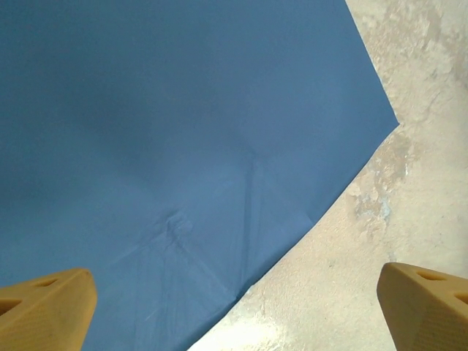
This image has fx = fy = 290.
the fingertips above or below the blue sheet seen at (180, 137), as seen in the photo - below
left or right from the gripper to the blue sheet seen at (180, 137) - left
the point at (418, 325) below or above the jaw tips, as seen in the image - below
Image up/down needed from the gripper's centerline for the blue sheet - up
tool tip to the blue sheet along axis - 8.3 centimetres
